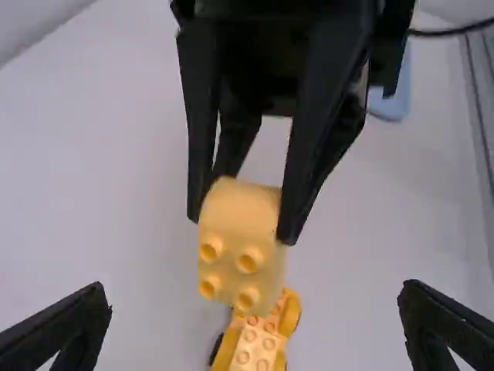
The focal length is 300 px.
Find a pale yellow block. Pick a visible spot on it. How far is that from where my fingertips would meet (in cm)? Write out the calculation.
Where the fingertips would meet: pixel (255, 298), depth ≈ 9.5 cm
Pale yellow block: pixel (241, 267), depth ≈ 10.9 cm
Ahead = object depth - fingertip depth = 10.9 - 9.5 = 1.4 cm
Right of the fingertips ≈ -0.5 cm
Down from the fingertips ≈ -0.6 cm
Straight-line distance = √(ahead² + right² + down²) = √(1.4² + (-0.5)² + (-0.6)²) = 1.6 cm
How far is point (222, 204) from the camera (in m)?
0.116
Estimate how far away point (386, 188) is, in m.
0.404
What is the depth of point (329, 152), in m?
0.136
